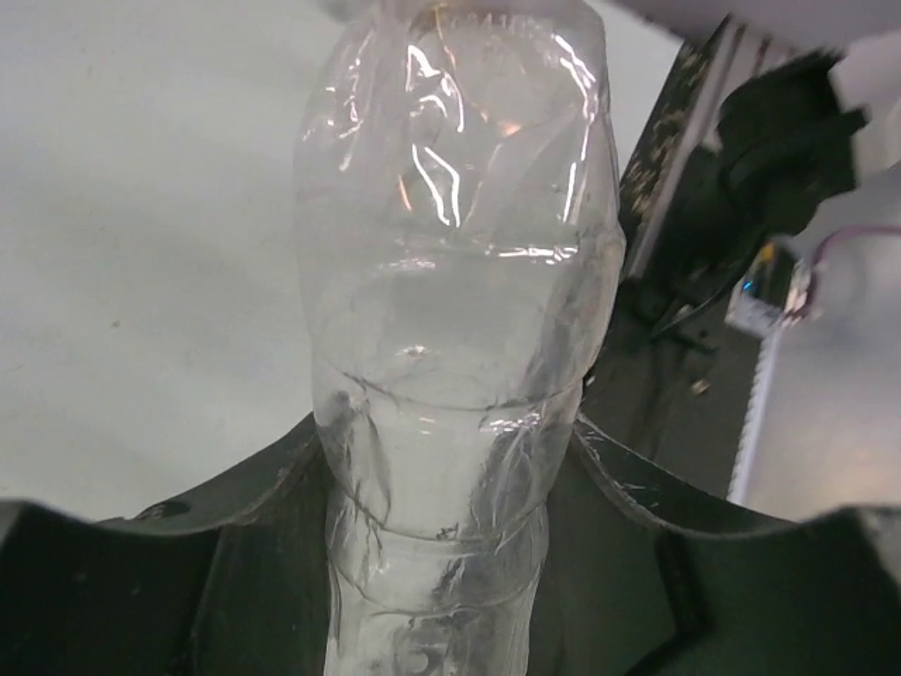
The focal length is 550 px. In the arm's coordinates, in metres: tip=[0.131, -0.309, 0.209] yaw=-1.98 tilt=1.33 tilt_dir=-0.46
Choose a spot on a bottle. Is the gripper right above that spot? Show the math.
Bottle: at (448, 334)
Going straight down, the gripper lands at: (448, 407)
Offset right in the image ≈ -0.010 m
Offset up in the image ≈ -0.004 m
Image right, in the arm's axes = (cos(yaw), sin(yaw)) = (cos(-1.98), sin(-1.98)) = (-0.398, -0.917)
Image up, in the arm's axes = (-sin(yaw), cos(yaw)) = (0.917, -0.398)
Move = offset right × image right + offset up × image up = -0.010 × (-0.398, -0.917) + (-0.004) × (0.917, -0.398) = (0.000, 0.011) m
Target = tip + move = (0.131, -0.309) + (0.000, 0.011) = (0.131, -0.298) m
Length of the move = √(0.000² + 0.011²) = 0.011 m
Lined up (within 0.02 m)? 0.011 < 0.02, so yes
